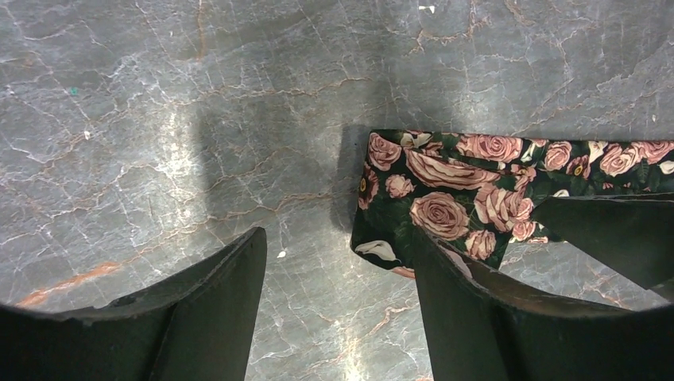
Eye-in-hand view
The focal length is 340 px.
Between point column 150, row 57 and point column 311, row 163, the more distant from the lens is point column 311, row 163.
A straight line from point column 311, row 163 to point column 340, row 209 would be 3 centimeters long.
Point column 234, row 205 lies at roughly 18 centimeters from the camera.
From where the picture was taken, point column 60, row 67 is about 14 centimeters away.
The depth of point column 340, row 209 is 19 centimeters.
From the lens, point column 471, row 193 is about 14 centimeters away.
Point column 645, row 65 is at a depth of 22 centimeters.
